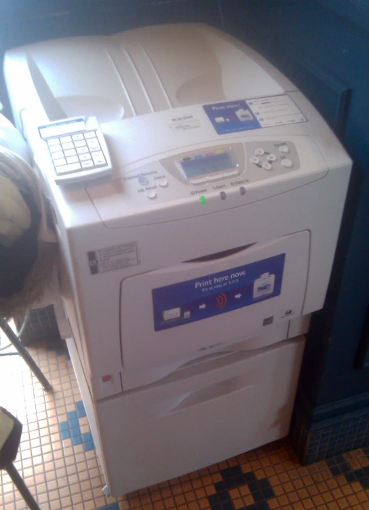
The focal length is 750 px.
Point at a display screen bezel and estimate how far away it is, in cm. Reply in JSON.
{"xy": [205, 161], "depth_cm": 120.2}
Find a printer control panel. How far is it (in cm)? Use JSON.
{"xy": [208, 195], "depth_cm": 116.1}
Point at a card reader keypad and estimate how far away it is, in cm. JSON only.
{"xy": [76, 152], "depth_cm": 116.4}
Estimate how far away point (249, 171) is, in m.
1.20
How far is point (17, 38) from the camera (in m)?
1.56
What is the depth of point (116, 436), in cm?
145.9
